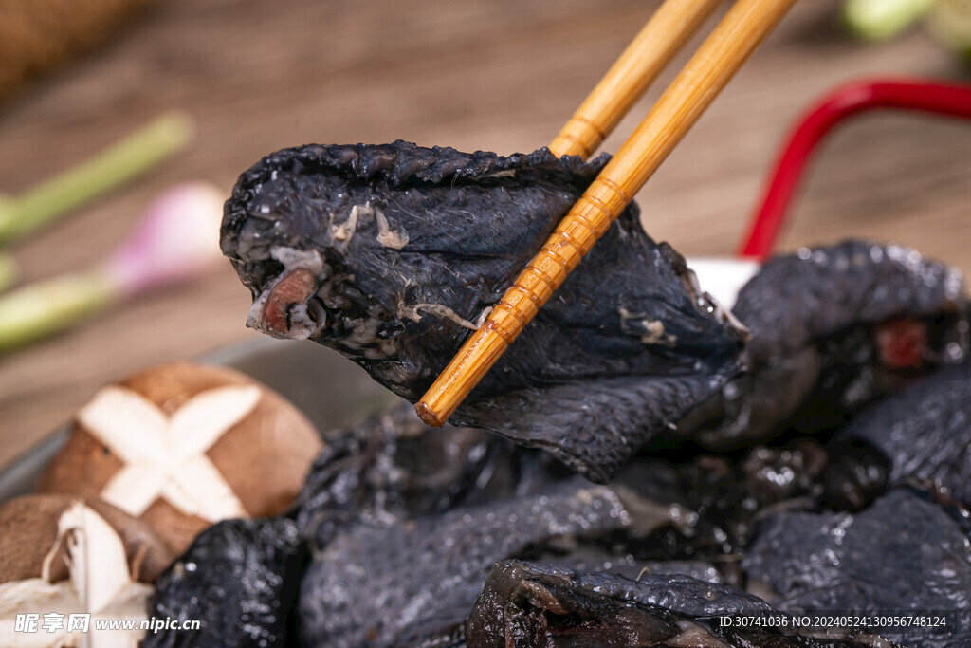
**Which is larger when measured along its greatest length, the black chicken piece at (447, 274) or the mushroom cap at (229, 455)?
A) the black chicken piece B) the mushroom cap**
A) the black chicken piece

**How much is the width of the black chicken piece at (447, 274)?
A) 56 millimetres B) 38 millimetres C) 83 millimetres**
B) 38 millimetres

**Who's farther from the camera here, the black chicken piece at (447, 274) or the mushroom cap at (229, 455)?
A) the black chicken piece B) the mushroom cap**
B) the mushroom cap

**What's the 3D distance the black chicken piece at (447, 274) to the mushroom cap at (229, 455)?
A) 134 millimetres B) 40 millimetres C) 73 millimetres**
C) 73 millimetres

